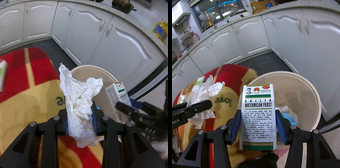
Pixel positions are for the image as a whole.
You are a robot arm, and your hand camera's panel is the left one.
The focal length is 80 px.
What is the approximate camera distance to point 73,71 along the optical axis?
295 mm

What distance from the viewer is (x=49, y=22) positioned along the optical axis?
0.846m

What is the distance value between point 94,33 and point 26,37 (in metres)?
1.002

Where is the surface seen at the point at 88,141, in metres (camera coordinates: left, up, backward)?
(-0.008, -0.079, -0.088)

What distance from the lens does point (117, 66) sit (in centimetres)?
55.2

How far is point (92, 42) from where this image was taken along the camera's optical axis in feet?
2.049

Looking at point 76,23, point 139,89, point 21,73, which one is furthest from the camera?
point 76,23

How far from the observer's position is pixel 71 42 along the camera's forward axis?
2.675 ft

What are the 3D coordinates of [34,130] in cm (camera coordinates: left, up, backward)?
(4.5, -4.3, -5.4)

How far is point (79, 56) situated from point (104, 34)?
38.7 centimetres

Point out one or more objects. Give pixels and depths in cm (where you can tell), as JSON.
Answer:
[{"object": "yellow oil bottle", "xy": [160, 30]}, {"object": "beige trash bin", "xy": [94, 68], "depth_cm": 36.0}, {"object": "crumpled white tissue", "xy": [80, 98], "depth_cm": 11.1}, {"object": "box", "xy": [119, 98], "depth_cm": 15.8}, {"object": "pot", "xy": [121, 5]}]

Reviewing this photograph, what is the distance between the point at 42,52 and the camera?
211 mm

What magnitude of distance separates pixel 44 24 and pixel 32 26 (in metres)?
0.194

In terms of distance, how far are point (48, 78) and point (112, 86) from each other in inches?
5.63

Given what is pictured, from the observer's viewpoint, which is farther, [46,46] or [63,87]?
[46,46]

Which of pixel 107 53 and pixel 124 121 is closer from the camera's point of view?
pixel 124 121

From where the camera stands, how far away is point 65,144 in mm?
106

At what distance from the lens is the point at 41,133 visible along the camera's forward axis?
0.062 m
